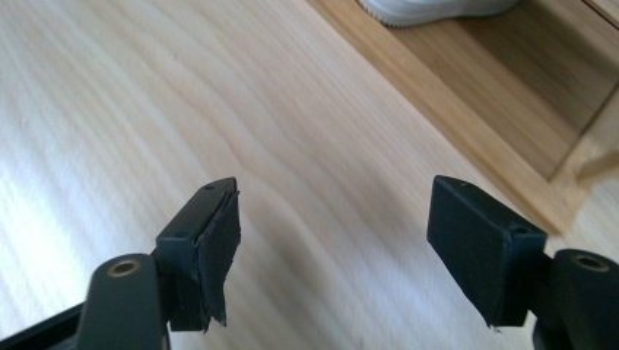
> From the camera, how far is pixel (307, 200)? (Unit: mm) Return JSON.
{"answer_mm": 154}
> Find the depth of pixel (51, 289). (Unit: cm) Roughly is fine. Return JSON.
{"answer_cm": 12}
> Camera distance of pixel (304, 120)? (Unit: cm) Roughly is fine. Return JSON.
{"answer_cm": 17}
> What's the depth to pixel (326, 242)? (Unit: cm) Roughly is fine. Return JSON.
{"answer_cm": 15}
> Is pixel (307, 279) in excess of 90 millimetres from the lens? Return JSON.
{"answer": true}
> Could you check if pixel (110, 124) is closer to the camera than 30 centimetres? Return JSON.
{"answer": true}
